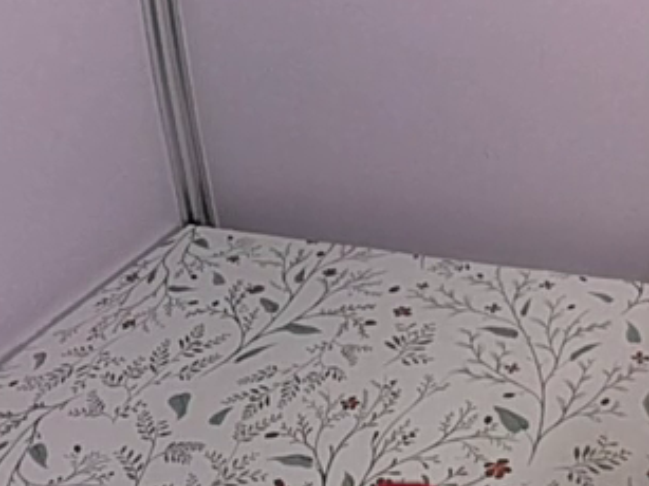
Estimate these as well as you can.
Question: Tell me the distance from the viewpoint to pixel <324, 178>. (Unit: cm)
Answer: Approximately 80.7 centimetres.

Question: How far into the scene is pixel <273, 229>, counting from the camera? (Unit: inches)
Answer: Approximately 34.5 inches.

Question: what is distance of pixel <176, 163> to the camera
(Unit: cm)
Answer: Approximately 86.6 centimetres.

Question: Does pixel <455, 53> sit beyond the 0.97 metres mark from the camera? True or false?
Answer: False.

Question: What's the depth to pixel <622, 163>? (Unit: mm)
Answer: Approximately 640 millimetres.

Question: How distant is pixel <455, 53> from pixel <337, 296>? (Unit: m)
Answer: Approximately 0.259 metres.

